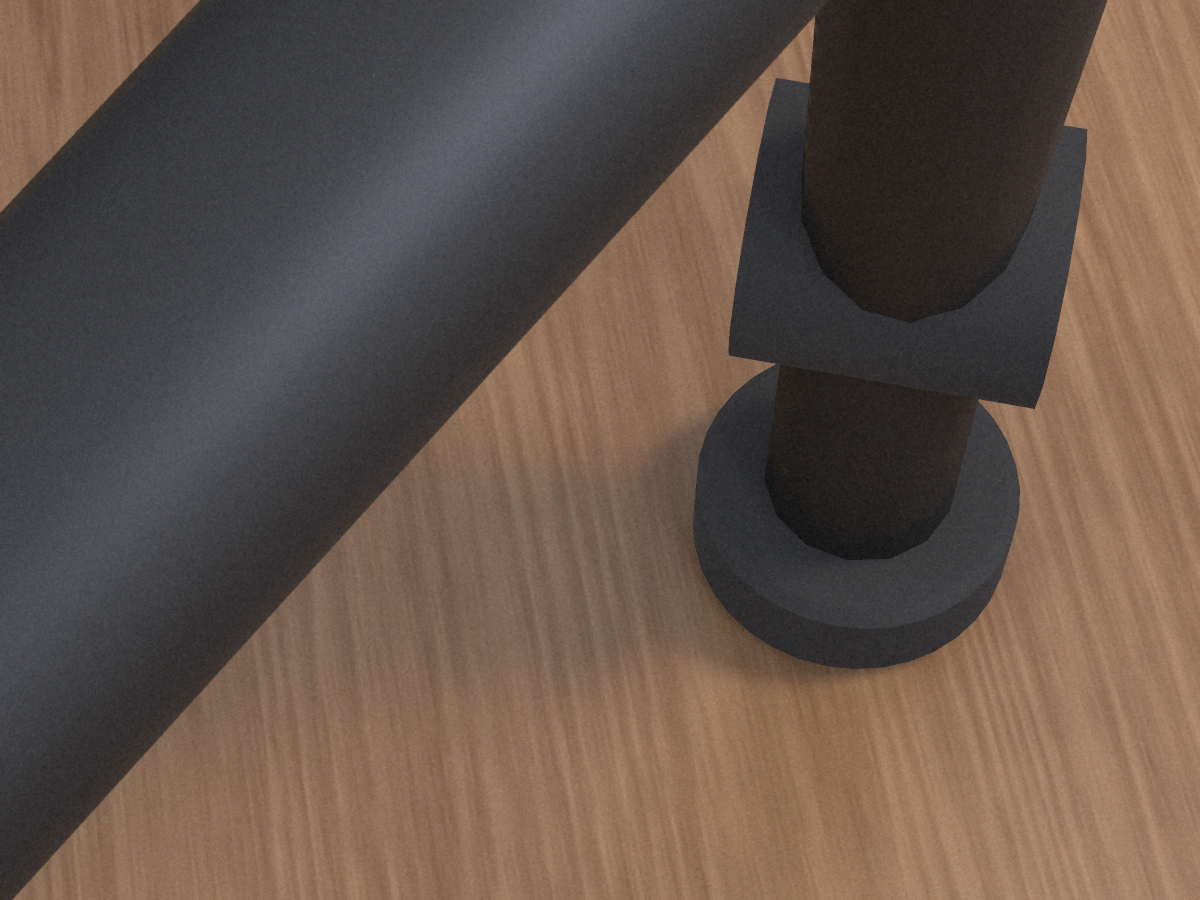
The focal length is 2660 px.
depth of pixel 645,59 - 31 cm
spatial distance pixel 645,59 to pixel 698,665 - 51 cm
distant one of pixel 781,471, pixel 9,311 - Pixel 781,471
